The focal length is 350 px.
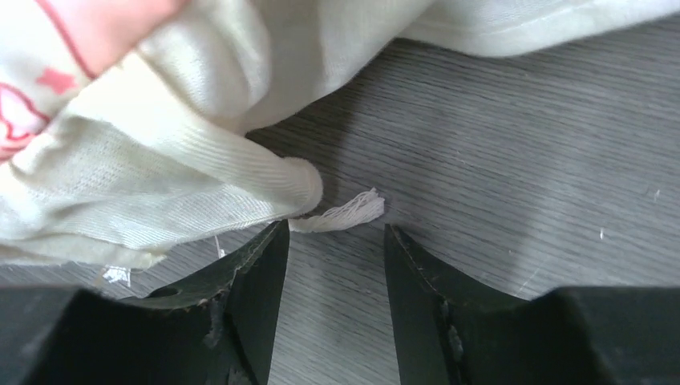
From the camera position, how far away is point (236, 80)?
67 millimetres

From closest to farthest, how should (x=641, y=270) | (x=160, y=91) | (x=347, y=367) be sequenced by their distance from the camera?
(x=160, y=91)
(x=641, y=270)
(x=347, y=367)

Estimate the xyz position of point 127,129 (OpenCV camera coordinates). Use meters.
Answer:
(-0.040, -0.012, 0.063)

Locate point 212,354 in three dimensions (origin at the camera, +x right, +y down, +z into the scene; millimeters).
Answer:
(-24, 30, 63)

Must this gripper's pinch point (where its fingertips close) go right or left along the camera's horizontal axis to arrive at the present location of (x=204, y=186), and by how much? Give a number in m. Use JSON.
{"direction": "left", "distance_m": 0.033}

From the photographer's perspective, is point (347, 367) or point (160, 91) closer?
point (160, 91)

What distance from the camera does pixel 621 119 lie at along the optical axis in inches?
5.16

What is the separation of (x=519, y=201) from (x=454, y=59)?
67 millimetres

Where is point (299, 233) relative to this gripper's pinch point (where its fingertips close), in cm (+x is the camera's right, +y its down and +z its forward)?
(-1.8, 0.3, 1.9)

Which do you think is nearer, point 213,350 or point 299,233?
point 213,350

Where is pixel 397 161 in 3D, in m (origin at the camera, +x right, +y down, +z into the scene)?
(0.025, -0.014, 0.156)

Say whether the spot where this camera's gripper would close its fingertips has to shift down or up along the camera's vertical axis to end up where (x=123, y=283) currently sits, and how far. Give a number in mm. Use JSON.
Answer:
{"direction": "down", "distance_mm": 35}

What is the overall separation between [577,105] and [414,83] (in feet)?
0.21

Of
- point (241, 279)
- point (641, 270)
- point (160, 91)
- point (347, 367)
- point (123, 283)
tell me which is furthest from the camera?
point (123, 283)

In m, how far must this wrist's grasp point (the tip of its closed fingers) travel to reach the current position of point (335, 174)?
0.03

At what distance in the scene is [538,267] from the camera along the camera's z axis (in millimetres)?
137

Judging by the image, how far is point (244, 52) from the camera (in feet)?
0.21

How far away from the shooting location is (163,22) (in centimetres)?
5.5

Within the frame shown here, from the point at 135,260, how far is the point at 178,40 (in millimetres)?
89

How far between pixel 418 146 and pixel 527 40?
6.2 centimetres

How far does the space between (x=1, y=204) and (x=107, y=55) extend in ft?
0.13

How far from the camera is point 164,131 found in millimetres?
64

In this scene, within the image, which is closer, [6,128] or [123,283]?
[6,128]

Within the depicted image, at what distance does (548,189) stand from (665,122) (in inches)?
1.81

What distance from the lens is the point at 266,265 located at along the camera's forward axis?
0.348ft

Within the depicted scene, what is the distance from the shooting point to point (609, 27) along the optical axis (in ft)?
0.29

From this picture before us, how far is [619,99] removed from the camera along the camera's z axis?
13.2 centimetres
